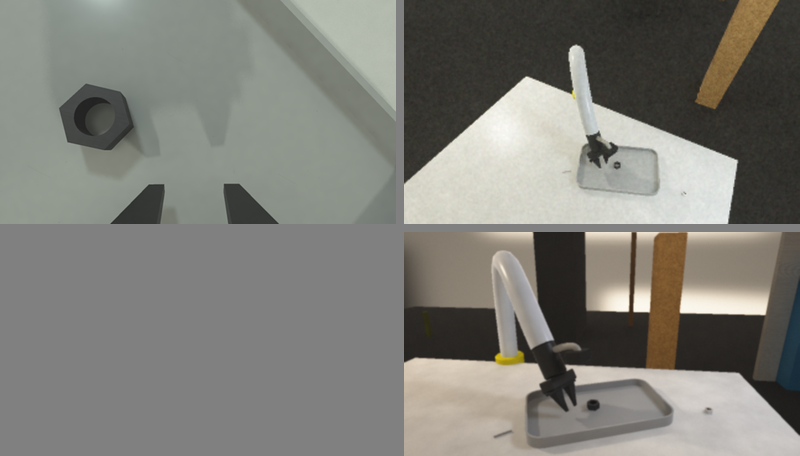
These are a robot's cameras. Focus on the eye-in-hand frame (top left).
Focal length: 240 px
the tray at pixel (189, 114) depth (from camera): 120 millimeters.
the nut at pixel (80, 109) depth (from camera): 105 millimeters.
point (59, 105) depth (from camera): 113 millimeters.
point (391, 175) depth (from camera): 127 millimeters.
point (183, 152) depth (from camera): 116 millimeters.
